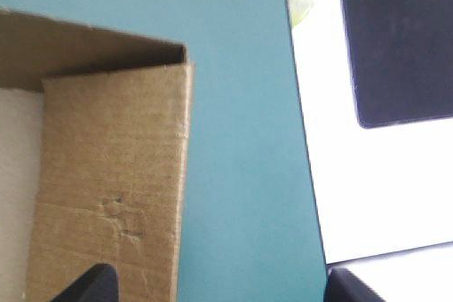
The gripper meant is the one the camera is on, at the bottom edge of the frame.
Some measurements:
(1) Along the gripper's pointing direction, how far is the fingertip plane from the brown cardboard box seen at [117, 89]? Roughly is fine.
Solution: around 0.11 metres
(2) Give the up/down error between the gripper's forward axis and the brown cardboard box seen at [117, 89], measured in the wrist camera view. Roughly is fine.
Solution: up: 0.04 metres
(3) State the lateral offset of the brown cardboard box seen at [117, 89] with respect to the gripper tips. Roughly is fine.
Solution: left: 0.05 metres
